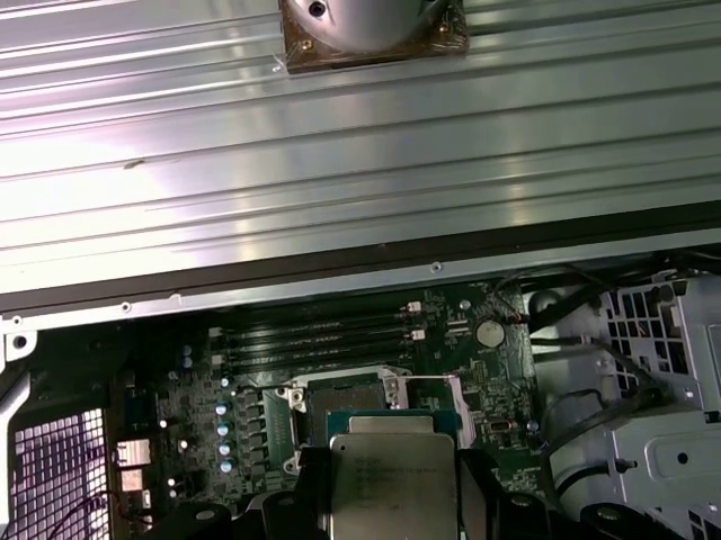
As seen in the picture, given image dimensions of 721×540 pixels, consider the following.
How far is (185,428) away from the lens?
1.095 ft

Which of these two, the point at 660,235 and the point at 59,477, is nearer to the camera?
the point at 660,235

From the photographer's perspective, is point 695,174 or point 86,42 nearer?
point 695,174

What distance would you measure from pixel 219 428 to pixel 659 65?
47.1 centimetres

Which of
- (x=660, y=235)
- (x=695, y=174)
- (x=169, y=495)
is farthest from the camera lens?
(x=695, y=174)

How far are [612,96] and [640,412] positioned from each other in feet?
0.891

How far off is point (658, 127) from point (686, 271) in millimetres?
177

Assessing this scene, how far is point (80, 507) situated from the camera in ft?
0.884

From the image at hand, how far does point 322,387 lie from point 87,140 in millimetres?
301

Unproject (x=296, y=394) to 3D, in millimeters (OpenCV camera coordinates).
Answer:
(-47, 88, 331)

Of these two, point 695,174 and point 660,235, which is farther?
point 695,174

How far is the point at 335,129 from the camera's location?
386 millimetres

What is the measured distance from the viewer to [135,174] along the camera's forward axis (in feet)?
1.270

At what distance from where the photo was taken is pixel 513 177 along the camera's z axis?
1.234ft

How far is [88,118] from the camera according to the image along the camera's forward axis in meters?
0.393

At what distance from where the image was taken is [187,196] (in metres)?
0.384

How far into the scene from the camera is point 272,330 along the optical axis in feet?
1.113

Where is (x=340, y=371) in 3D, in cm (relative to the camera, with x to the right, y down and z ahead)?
(-1.5, 7.2, 33.4)

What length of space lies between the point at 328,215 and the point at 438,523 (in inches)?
10.90

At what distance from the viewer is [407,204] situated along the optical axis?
378mm

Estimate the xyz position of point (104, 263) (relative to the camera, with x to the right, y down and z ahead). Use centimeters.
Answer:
(-22.1, -1.1, 38.0)

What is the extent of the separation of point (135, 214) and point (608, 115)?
41.7cm

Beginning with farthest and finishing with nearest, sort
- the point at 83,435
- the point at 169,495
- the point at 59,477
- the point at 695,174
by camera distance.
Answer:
the point at 695,174, the point at 169,495, the point at 83,435, the point at 59,477
